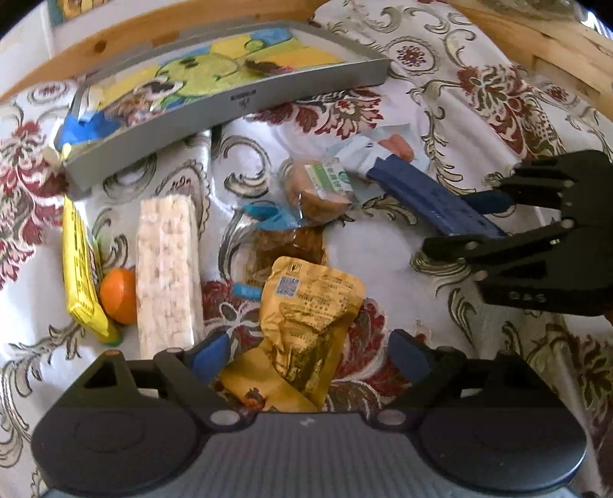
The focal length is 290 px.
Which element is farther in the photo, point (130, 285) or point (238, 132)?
point (238, 132)

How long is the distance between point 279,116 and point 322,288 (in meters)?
0.174

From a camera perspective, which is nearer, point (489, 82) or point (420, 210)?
point (420, 210)

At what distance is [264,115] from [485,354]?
0.264 meters

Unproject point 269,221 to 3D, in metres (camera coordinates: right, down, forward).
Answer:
(-0.027, -0.031, 0.192)

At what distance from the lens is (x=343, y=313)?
167mm

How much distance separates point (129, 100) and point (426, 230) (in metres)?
0.318

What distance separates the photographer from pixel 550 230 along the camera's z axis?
0.107 meters

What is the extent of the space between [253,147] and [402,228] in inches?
5.41

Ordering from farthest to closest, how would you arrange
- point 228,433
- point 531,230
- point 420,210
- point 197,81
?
1. point 197,81
2. point 420,210
3. point 531,230
4. point 228,433

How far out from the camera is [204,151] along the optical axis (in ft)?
0.699

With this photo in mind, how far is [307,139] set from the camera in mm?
237

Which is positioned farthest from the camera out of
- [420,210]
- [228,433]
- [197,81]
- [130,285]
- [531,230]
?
[197,81]

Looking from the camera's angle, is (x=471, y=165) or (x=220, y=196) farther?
(x=471, y=165)

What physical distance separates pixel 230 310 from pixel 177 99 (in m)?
0.246

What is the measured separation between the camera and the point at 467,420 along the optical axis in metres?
0.052

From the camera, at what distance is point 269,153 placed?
21.9 centimetres

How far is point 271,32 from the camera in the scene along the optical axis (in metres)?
0.354

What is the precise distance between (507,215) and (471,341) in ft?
0.416

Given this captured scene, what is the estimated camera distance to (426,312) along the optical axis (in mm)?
160

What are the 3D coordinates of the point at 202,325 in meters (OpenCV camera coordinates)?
(-0.063, 0.035, 0.157)

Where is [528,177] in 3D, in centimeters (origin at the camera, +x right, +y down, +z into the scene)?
(15.0, -6.1, 14.4)

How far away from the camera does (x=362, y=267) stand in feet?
0.648
